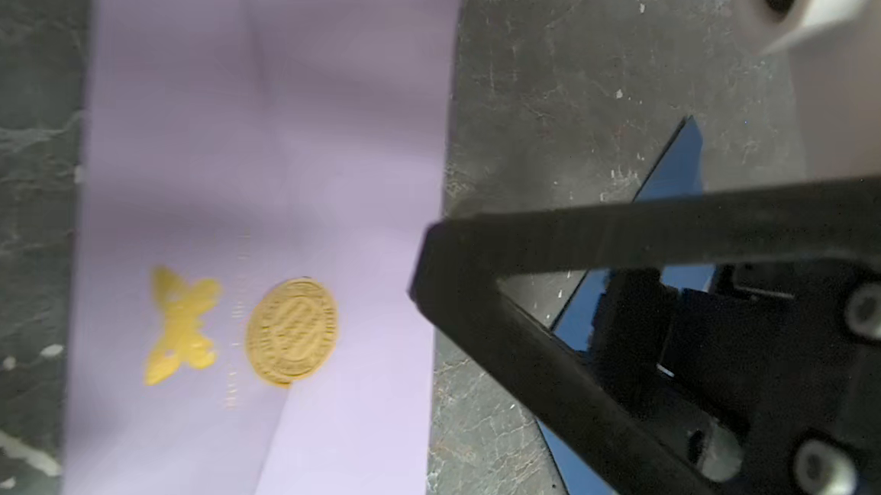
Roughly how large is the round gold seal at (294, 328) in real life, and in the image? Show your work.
Physical size ≈ 2.8 cm
Edge pixels: (259, 375), (325, 288)
Size in pixels = √((325 − 259)² + (375 − 288)²) = 109 px
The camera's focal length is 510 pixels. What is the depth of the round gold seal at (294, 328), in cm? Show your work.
Depth = focal length × physical size ÷ size in pixels = 510 × 2.8 ÷ 109 = 13.1 cm
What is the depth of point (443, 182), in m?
0.18
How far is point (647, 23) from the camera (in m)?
0.28
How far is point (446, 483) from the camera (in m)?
0.19
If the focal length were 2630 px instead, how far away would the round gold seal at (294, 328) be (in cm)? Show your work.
Depth = focal length × physical size ÷ size in pixels = 2630 × 2.8 ÷ 109 = 67.6 cm
